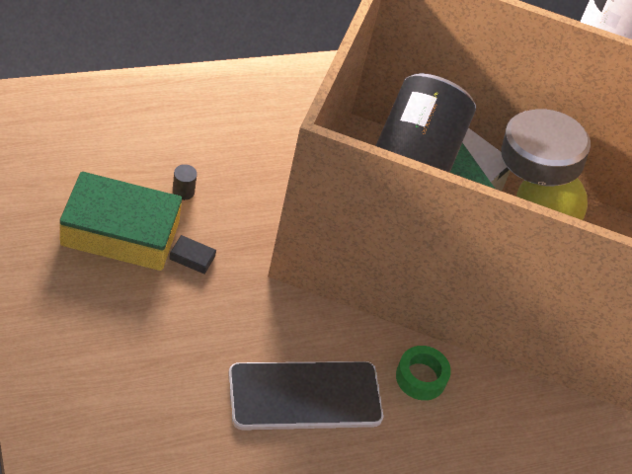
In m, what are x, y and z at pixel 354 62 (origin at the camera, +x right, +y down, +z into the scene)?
(0.037, -0.172, 1.189)

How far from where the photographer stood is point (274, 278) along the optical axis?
120.7cm

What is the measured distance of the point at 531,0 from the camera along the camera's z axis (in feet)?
9.055

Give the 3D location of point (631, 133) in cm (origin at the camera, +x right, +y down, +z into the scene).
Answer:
(32.7, -10.7, 125.2)

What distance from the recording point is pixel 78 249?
3.897 feet

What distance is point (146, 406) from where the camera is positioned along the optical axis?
1.097 meters

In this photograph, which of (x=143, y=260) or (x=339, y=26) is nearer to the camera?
(x=143, y=260)

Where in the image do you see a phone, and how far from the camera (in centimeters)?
(304, 395), 112.1 centimeters

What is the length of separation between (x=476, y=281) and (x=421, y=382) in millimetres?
111

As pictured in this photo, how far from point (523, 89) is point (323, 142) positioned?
0.308 m

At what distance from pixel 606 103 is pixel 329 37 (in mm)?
1402

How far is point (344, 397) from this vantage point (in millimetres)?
1126

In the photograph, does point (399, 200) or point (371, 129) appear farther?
point (371, 129)

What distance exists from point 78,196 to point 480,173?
394 millimetres

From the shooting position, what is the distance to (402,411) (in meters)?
1.137

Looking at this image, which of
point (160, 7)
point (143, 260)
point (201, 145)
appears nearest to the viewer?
point (143, 260)

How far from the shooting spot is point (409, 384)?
113.6 cm

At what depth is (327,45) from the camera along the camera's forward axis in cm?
256.0
